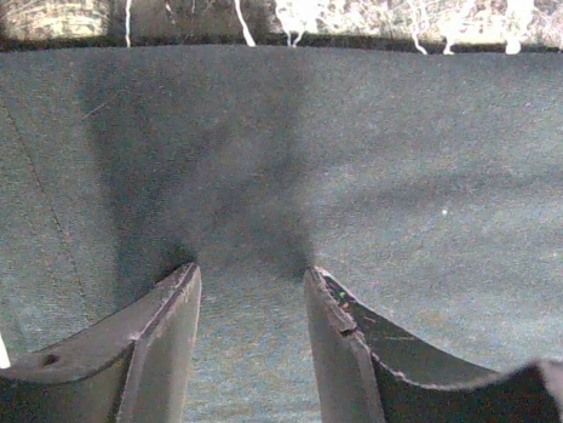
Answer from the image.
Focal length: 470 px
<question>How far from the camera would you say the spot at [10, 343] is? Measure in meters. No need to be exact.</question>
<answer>About 0.15 meters.</answer>
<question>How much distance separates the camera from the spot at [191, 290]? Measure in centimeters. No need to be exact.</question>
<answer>Somewhere near 14 centimeters.</answer>
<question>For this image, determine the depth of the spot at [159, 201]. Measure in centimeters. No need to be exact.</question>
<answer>It's about 14 centimeters away.</answer>
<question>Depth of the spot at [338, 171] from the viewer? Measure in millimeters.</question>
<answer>Close to 141 millimeters.</answer>
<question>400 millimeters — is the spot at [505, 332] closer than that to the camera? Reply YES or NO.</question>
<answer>YES</answer>
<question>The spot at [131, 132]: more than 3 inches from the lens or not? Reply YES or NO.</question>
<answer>YES</answer>
